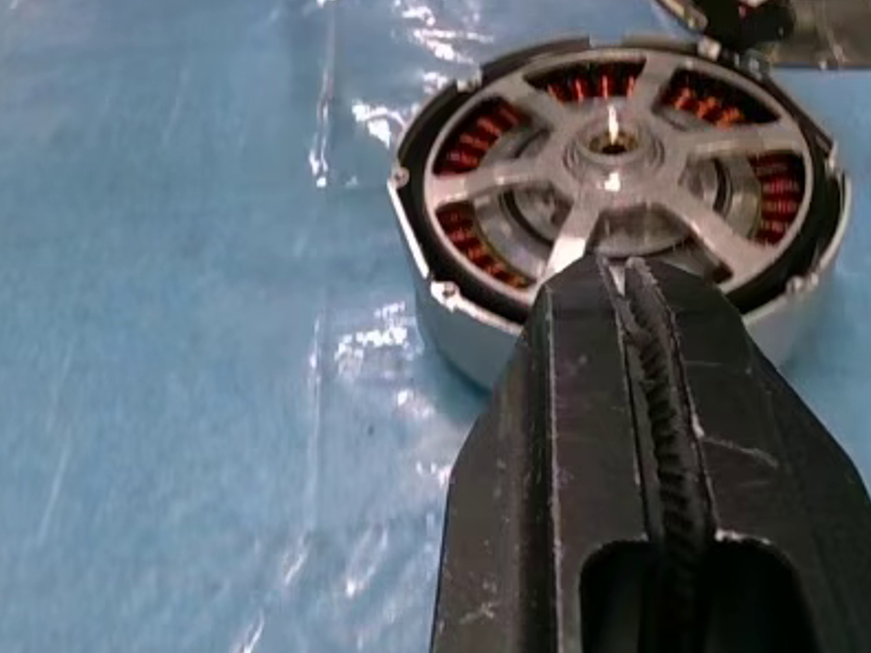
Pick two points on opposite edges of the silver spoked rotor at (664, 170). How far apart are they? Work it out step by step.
Physical size ≈ 8.0 cm
Edges: (424, 186), (811, 161)
Size in pixels = √((811 - 424)² + (186 - 161)²) = 388 px
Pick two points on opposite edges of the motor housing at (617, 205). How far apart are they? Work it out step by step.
Physical size ≈ 9.0 cm
Edges: (400, 225), (849, 184)
Size in pixels = √((849 - 400)² + (225 - 184)²) = 451 px
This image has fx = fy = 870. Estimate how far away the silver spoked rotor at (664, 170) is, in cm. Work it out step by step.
Distance from the camera = focal length × physical size / size in pixels = 870 × 8.0 / 388 = 17.9 cm
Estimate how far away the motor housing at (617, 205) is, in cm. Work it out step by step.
Distance from the camera = focal length × physical size / size in pixels = 870 × 9.0 / 451 = 17.4 cm
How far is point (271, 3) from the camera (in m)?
0.297
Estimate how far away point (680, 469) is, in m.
0.065
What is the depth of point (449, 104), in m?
0.191
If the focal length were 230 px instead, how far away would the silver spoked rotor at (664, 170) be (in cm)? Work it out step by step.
Distance from the camera = focal length × physical size / size in pixels = 230 × 8.0 / 388 = 4.7 cm
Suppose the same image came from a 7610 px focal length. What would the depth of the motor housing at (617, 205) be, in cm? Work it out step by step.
Distance from the camera = focal length × physical size / size in pixels = 7610 × 9.0 / 451 = 151.9 cm
